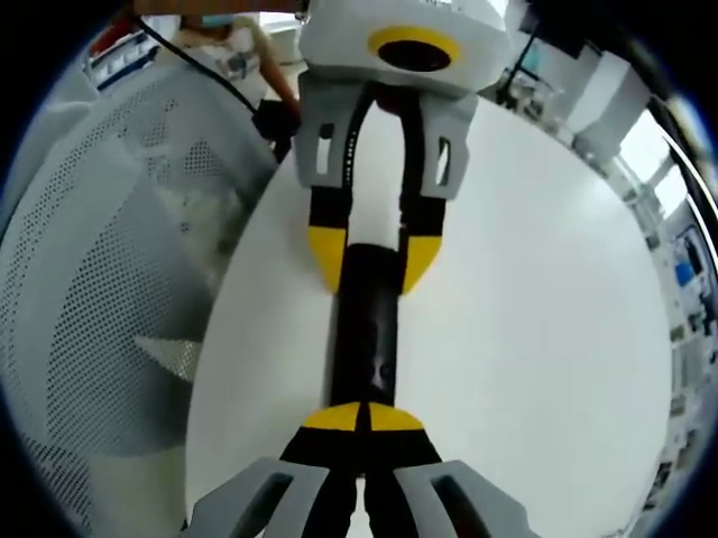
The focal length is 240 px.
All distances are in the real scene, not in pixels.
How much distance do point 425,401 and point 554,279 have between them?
7.78 inches

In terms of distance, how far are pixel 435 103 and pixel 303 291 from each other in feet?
0.466

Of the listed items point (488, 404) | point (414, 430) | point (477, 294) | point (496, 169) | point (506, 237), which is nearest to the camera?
point (414, 430)

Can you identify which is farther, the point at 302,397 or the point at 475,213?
the point at 475,213

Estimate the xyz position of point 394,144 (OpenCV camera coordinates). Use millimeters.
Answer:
(41, -169, 242)

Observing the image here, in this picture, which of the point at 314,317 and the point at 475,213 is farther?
the point at 475,213

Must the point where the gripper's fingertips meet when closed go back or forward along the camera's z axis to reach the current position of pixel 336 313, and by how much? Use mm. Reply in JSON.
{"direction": "forward", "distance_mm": 30}

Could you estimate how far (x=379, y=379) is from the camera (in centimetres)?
12.9

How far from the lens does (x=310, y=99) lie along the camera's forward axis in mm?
88

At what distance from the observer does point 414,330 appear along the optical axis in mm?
158

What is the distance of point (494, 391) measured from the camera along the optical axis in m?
0.146

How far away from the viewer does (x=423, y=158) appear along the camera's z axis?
0.352ft

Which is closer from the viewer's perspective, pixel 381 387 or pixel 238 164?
pixel 381 387

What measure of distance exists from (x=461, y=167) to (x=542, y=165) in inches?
15.08

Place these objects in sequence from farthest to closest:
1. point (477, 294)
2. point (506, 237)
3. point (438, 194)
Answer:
point (506, 237)
point (477, 294)
point (438, 194)

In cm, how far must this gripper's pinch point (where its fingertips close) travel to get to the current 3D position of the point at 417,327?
5.0

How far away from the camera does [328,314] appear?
15.6cm

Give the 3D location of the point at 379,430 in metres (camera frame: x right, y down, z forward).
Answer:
(0.007, 0.053, 0.075)

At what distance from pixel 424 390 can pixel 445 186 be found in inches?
4.98

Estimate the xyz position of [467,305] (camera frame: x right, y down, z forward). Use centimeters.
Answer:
(8.3, 1.4, 17.0)

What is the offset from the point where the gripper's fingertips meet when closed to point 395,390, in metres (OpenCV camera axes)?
(0.010, 0.007, 0.005)

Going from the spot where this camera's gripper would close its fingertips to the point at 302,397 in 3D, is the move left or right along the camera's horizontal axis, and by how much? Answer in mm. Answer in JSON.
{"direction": "left", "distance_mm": 47}

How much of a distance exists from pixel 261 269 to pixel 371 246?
8.2cm

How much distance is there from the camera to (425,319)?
0.162 meters

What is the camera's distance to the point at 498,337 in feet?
0.533

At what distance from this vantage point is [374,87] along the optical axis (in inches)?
3.64

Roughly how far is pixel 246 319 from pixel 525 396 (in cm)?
22.5
